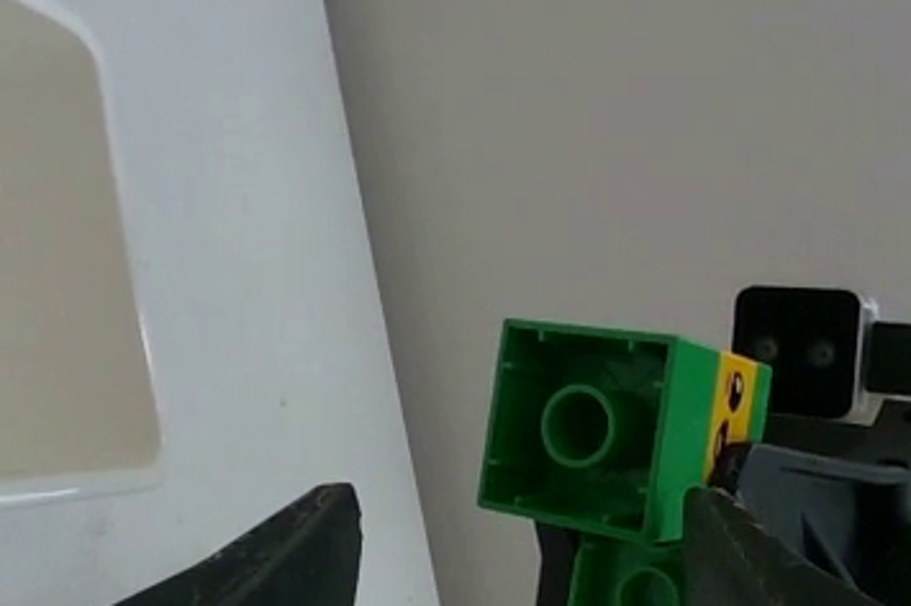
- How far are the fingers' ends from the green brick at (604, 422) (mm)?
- 24 mm
